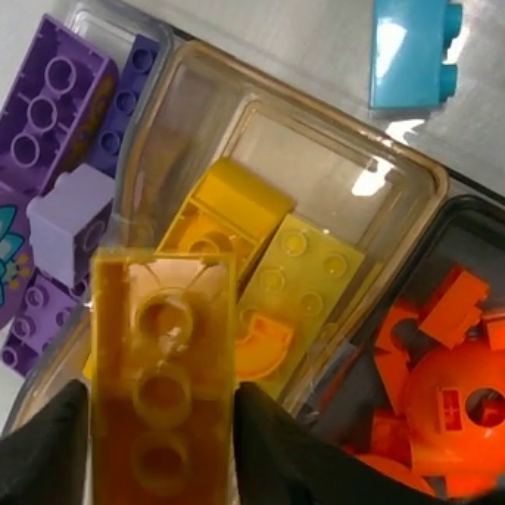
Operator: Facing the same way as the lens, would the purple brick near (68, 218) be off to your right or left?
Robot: left
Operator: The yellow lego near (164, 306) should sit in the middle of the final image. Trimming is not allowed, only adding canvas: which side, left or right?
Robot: left
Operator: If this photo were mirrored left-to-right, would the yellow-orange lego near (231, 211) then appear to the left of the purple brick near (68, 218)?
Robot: yes
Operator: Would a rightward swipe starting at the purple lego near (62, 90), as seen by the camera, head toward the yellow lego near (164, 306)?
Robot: yes
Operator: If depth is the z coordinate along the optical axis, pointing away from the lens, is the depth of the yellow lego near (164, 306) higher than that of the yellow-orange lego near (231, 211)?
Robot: no
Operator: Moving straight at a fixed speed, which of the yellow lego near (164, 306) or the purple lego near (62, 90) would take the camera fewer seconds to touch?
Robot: the yellow lego
